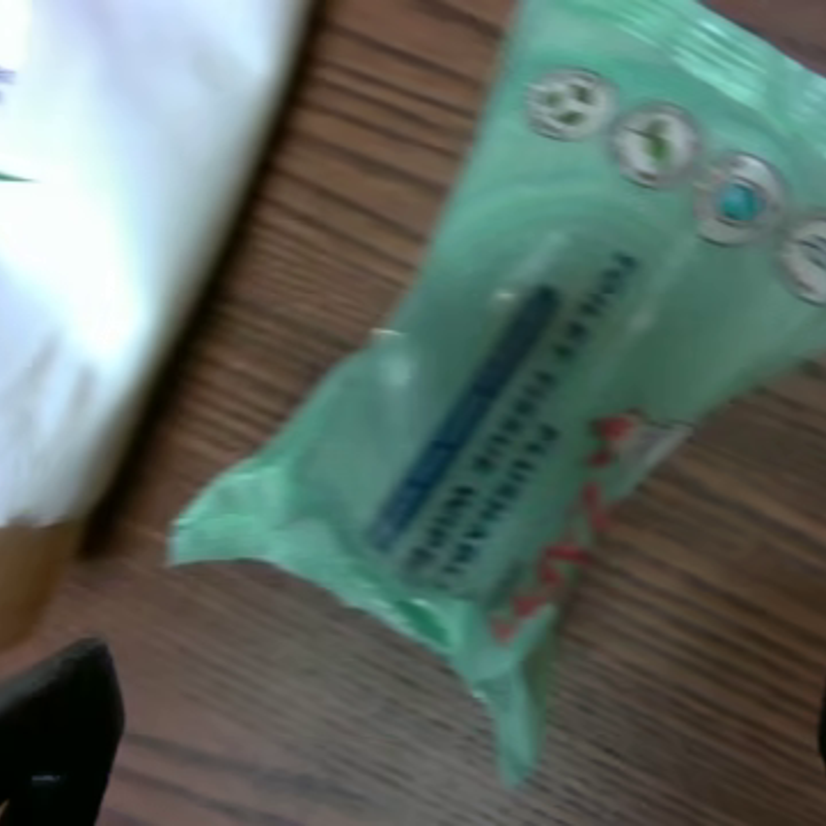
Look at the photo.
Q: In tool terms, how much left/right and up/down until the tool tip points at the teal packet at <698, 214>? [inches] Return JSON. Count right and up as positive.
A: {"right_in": 1.4, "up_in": 2.0}
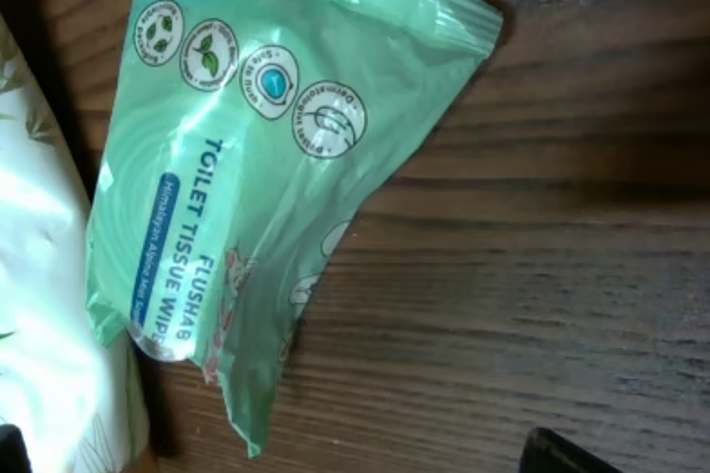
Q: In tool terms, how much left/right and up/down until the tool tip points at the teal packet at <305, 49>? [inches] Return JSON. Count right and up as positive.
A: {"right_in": 0.3, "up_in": 2.3}
